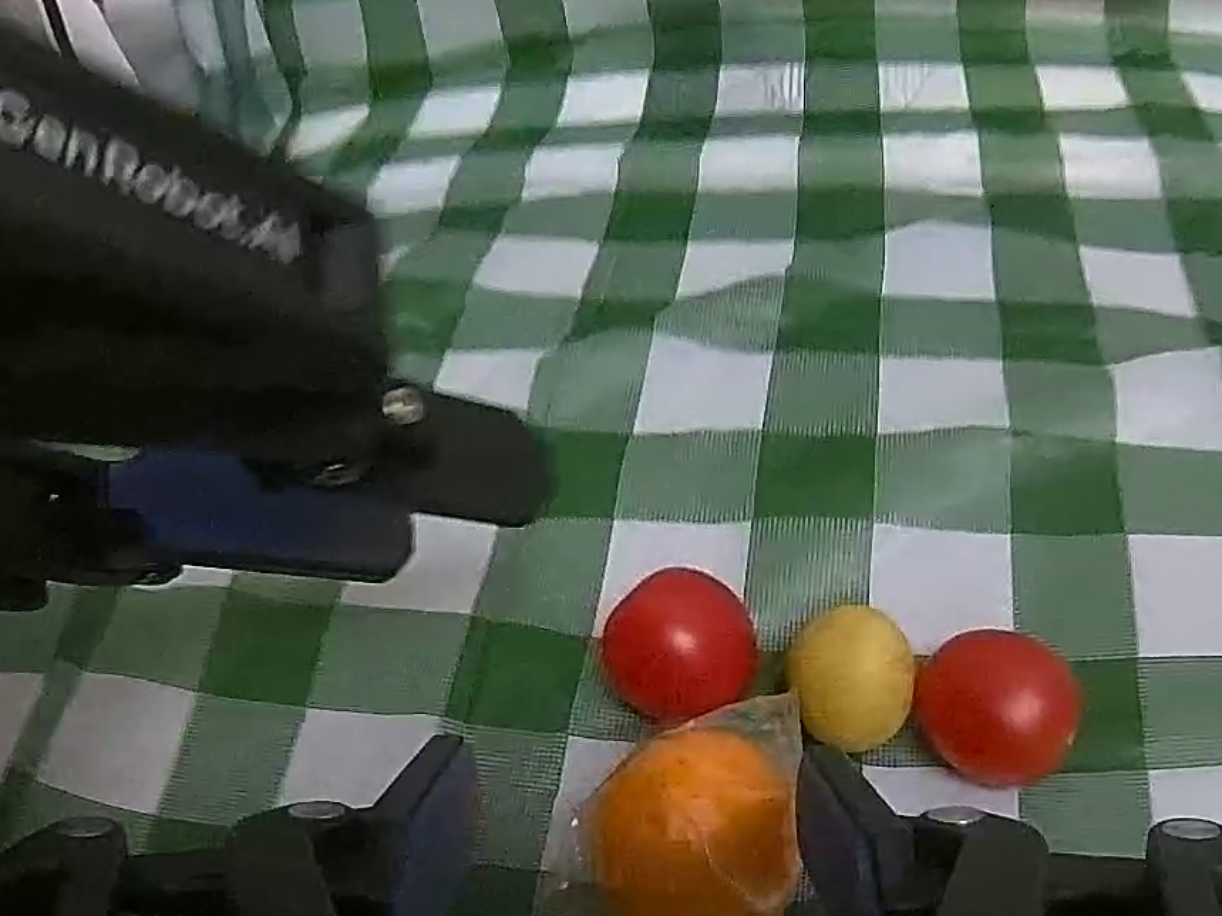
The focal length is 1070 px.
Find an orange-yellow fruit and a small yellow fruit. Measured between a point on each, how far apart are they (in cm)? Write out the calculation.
Orange-yellow fruit: at (690, 829), depth ≈ 17.1 cm
Small yellow fruit: at (848, 656), depth ≈ 20.6 cm
Offset in the image plane ≈ 4.1 cm
Depth offset = 20.6 - 17.1 = 3.5 cm
Distance = √(offset in the image plane² + depth offset²) = √(4.1² + 3.5²) = 5.4 cm
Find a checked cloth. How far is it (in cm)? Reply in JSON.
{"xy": [1110, 110], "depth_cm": 34.5}
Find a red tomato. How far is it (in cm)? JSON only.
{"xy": [999, 701], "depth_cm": 19.6}
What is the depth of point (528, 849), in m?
0.202
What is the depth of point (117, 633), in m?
0.243
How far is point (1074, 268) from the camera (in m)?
0.294
